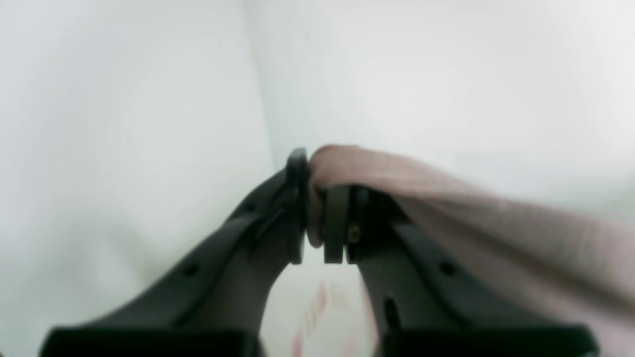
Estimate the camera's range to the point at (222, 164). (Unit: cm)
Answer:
59.5 centimeters
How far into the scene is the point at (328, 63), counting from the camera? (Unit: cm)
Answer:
59.6 centimeters
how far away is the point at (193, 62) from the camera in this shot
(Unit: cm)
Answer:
52.0 centimeters
